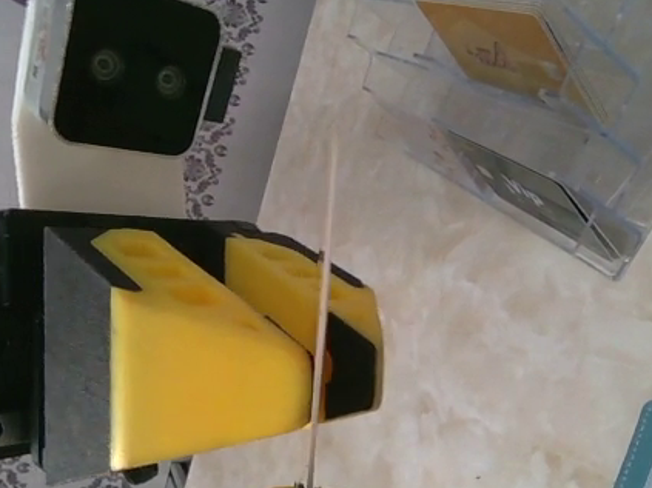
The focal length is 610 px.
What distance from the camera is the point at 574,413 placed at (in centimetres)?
26.0

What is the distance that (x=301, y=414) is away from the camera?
10.9 cm

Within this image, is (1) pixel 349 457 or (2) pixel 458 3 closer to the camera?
(2) pixel 458 3

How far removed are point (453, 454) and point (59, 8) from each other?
27.3cm

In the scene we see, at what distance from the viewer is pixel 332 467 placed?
417 mm

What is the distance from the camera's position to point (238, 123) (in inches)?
28.30

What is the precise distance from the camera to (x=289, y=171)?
62.4 centimetres

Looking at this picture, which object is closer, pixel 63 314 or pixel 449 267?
pixel 63 314

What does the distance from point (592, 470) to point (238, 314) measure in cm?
19.8

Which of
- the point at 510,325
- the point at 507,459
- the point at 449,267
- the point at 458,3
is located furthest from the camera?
the point at 449,267

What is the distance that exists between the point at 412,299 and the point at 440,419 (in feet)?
0.27

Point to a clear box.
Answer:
[554,90]

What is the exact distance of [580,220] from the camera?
0.827 ft

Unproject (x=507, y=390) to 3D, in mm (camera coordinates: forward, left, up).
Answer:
(297, -90, -72)

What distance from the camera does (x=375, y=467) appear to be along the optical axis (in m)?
0.37

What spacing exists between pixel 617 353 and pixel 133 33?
21.7cm

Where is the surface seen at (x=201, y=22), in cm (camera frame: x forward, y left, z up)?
(16.8, 3.4, 6.0)

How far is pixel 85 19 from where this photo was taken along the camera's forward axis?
0.494ft
